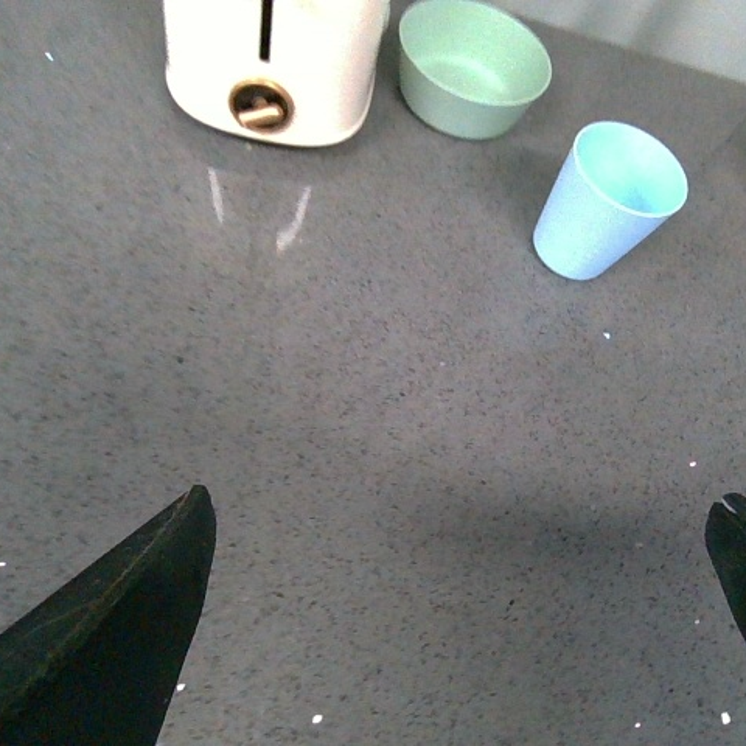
The range from the camera to the blue cup is 41.9 centimetres.
Taken left-right from the claw, the blue cup is located 14.1 centimetres to the right.
